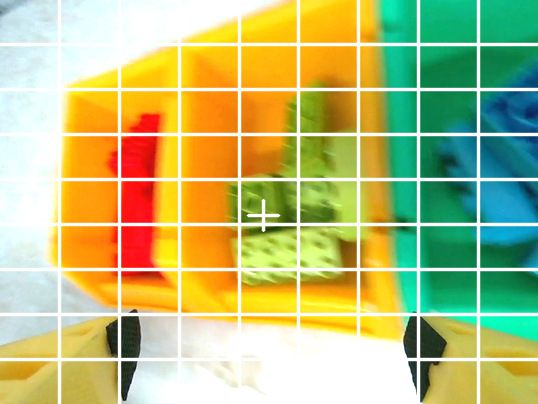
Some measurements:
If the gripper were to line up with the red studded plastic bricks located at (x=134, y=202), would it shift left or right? Going by the photo, left.
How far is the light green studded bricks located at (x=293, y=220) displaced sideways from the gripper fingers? About 1.7 cm right.
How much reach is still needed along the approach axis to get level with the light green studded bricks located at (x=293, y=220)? Something like 12.9 cm.
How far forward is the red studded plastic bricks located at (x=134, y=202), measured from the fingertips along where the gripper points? 17.4 cm ahead.
